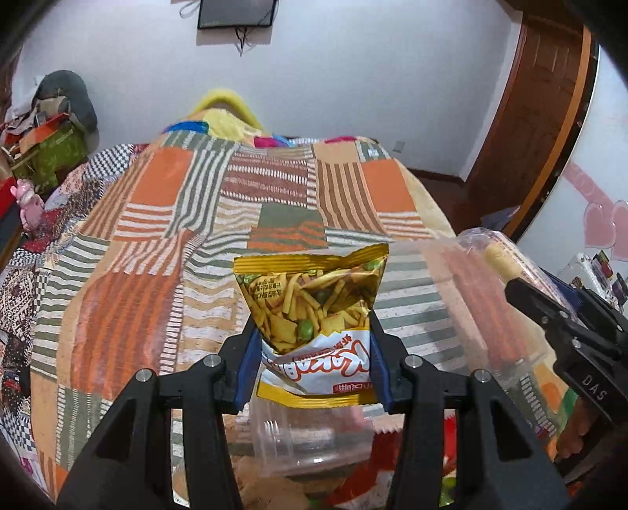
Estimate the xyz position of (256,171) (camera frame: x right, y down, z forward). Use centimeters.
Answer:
(-12.3, -17.3, 47.7)

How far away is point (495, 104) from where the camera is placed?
4.321 ft

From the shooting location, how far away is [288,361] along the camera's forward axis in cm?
8.9

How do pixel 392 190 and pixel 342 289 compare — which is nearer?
pixel 342 289

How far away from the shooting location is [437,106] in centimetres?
138.2

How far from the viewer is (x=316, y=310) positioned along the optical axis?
0.091 meters

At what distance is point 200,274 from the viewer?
0.268 meters

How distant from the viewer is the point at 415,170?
71.98 inches

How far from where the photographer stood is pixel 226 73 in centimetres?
98.8

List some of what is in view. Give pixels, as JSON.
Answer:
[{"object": "clear plastic container", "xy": [309, 439]}, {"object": "wooden door", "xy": [542, 118]}]

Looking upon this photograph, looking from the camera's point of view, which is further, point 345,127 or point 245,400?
point 345,127

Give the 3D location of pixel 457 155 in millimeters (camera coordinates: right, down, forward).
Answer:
(1283, -886, 1764)

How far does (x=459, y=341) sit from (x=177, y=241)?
0.412 meters

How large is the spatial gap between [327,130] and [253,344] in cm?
158.5

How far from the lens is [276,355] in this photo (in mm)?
90

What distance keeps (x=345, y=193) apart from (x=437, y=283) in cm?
31.1

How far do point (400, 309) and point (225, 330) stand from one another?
0.595 feet
